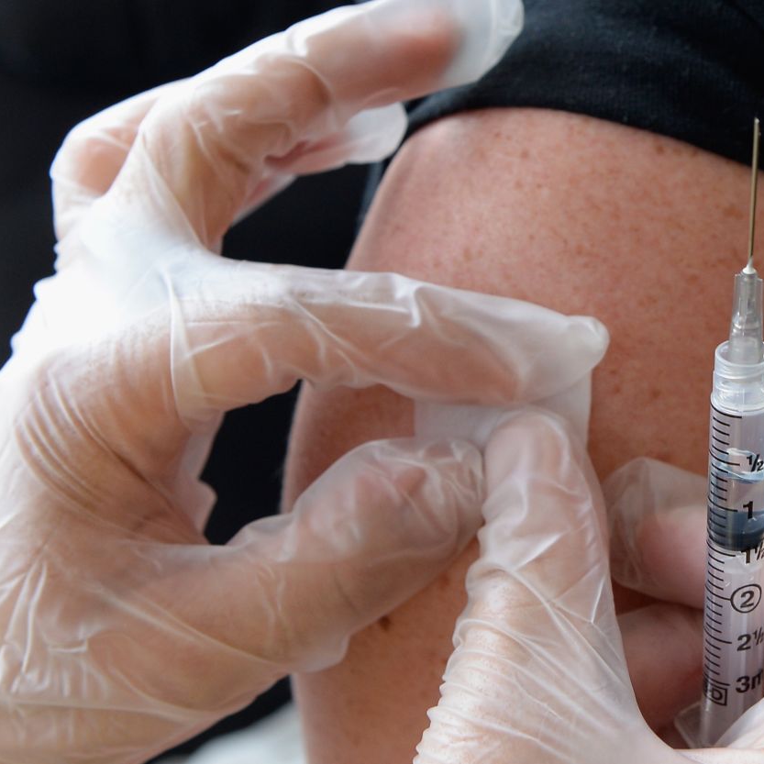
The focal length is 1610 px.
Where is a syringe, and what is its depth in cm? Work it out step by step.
Location: (736, 511)
Opposite edges: (714, 744), (758, 119)
Apparent span = √((758 - 714)² + (744 - 119)²) = 627 px
True span ≈ 11.5 cm
Depth = focal length · true span / apparent span = 1610 · 11.5 / 627 = 29.5 cm
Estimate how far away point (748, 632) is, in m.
0.303
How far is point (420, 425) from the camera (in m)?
0.340
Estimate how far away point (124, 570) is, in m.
0.324
